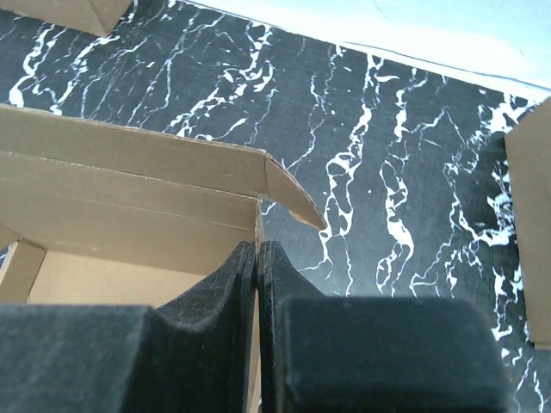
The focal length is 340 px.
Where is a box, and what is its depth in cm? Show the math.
Pixel: (529, 141)
Endpoints: (528, 115), (528, 323)
Size in pixels = 323 − 115 = 208 px
Actual size ≈ 16.8 cm
Depth = focal length × actual size ÷ size in pixels = 340 × 16.8 ÷ 208 = 27.5 cm
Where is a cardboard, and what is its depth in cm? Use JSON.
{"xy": [119, 215], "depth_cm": 20.3}
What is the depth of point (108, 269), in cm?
28.0
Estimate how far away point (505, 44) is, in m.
0.32
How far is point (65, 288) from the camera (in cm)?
27.1
